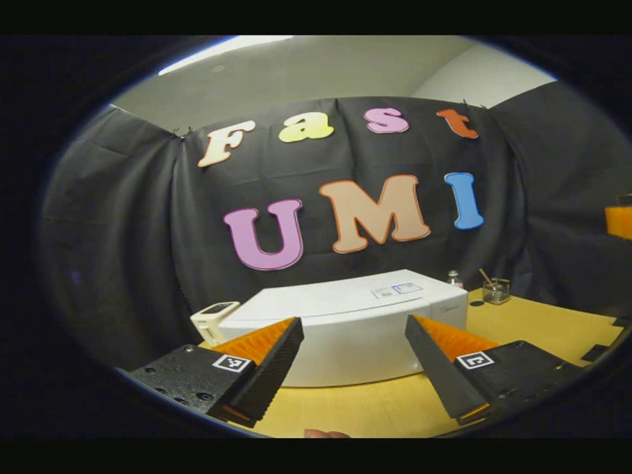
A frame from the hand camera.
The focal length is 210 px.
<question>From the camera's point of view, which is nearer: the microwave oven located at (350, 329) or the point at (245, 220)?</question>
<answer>The microwave oven located at (350, 329).</answer>
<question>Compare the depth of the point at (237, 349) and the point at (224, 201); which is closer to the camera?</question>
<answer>That would be the point at (237, 349).</answer>
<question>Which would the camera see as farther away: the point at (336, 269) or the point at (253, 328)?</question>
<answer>The point at (336, 269) is farther.</answer>
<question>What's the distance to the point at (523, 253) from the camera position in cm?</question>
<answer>57.9 cm.</answer>
